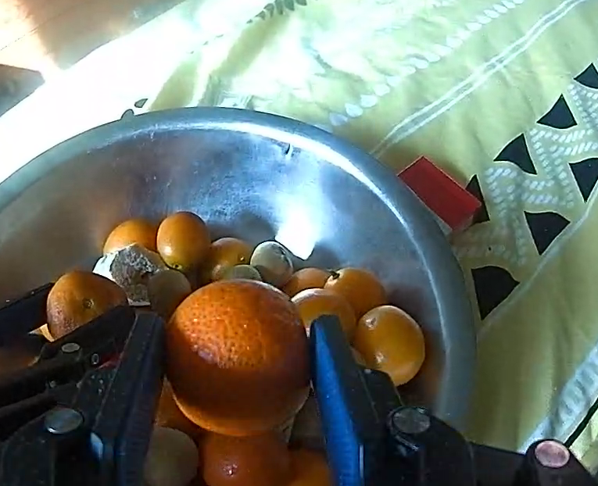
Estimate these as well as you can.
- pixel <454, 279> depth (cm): 22.2
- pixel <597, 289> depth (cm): 26.2
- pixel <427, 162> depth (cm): 31.5
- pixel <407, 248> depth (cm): 24.1
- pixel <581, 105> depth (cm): 35.5
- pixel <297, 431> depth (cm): 20.5
